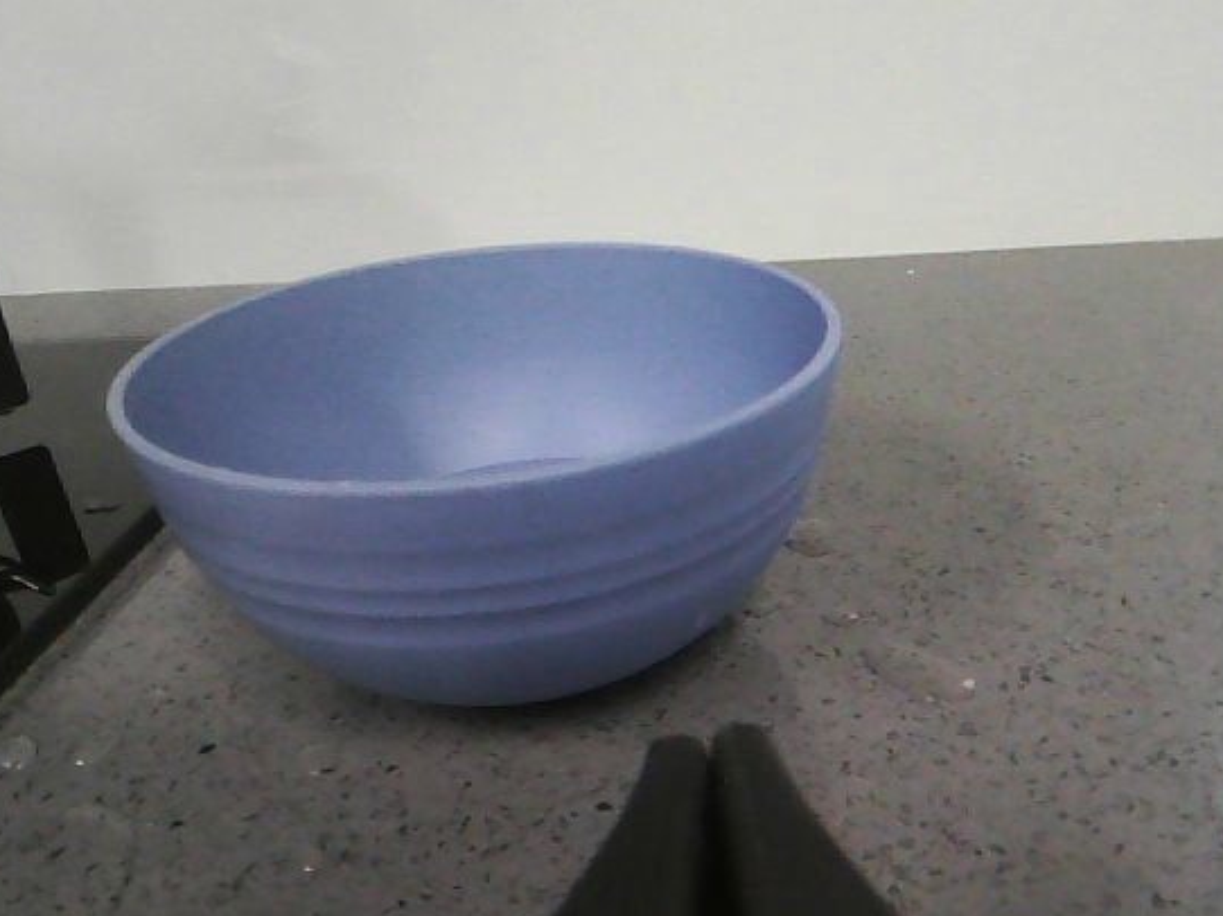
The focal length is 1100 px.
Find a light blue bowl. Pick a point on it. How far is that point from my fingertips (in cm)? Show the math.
Where the fingertips would meet: pixel (721, 813), depth ~ 11.7 cm
Light blue bowl: pixel (484, 456), depth ~ 31.2 cm
Ahead = object depth - fingertip depth = 31.2 - 11.7 = 19.5 cm
Right of the fingertips ~ -6.6 cm
Down from the fingertips ~ -4.8 cm
Distance = sqrt(ahead**2 + right**2 + down**2) = sqrt(19.5**2 + (-6.6)**2 + (-4.8)**2) = 21.1 cm
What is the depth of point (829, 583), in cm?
27.9
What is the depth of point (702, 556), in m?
0.20
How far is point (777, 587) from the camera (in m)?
0.28
